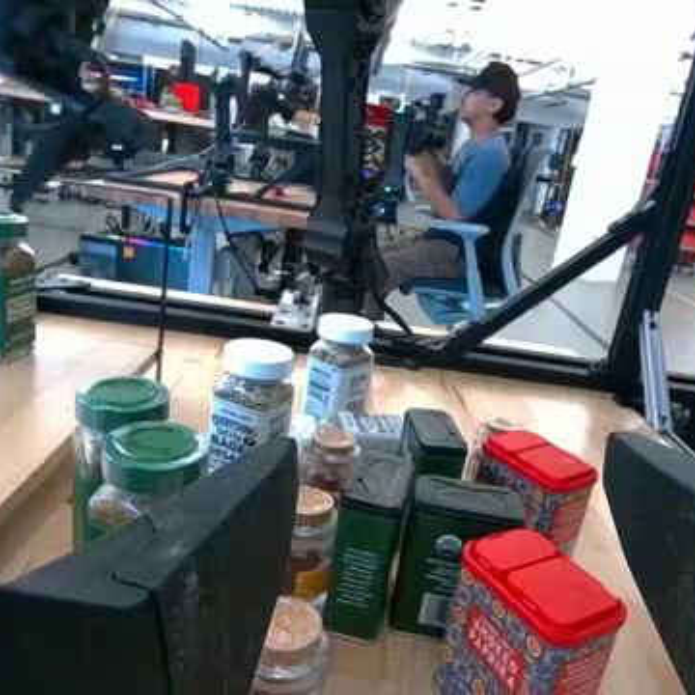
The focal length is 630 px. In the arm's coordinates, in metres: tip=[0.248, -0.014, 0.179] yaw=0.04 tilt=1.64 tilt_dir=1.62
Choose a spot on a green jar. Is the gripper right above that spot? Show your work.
Green jar: at (120, 402)
Spot straight below the gripper: below the image
Offset right in the image ~ -0.128 m
Offset up in the image ~ 0.180 m
Image right, in the arm's axes = (cos(yaw), sin(yaw)) = (cos(0.04), sin(0.04)) = (0.999, 0.040)
Image up, in the arm's axes = (-sin(yaw), cos(yaw)) = (-0.040, 0.999)
Move = offset right * image right + offset up * image up = -0.128 * (0.999, 0.040) + 0.180 * (-0.040, 0.999) = (-0.135, 0.175) m
Goal = tip + move = (0.248, -0.014) + (-0.135, 0.175) = (0.113, 0.161) m
Distance to move = sqrt((-0.135)**2 + 0.175**2) = 0.221 m
Lined up (within 0.02 m)? 0.221 >= 0.02, so no
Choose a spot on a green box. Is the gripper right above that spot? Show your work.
Green box: at (373, 499)
Spot straight below the gripper: below the image
Offset right in the image ~ -0.001 m
Offset up in the image ~ 0.175 m
Image right, in the arm's axes = (cos(yaw), sin(yaw)) = (cos(0.04), sin(0.04)) = (0.999, 0.040)
Image up, in the arm's axes = (-sin(yaw), cos(yaw)) = (-0.040, 0.999)
Move = offset right * image right + offset up * image up = -0.001 * (0.999, 0.040) + 0.175 * (-0.040, 0.999) = (-0.008, 0.175) m
Goal = tip + move = (0.248, -0.014) + (-0.008, 0.175) = (0.240, 0.161) m
Distance to move = sqrt((-0.008)**2 + 0.175**2) = 0.175 m
Lined up (within 0.02 m)? 0.175 >= 0.02, so no
